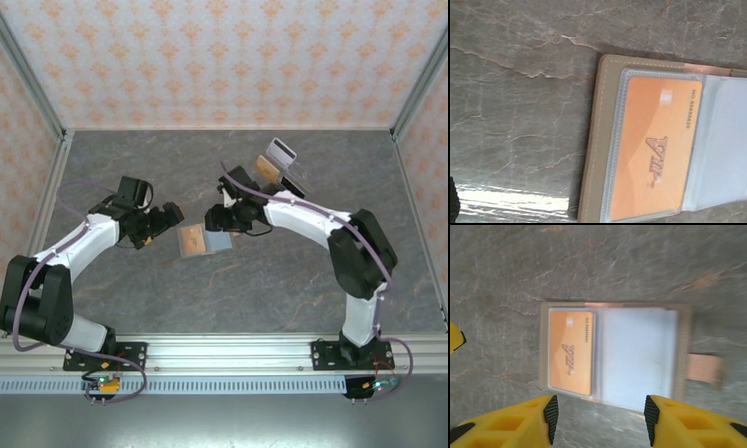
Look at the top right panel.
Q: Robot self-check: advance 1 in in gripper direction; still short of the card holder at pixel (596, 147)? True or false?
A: true
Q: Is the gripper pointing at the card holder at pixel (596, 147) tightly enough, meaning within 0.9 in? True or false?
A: false
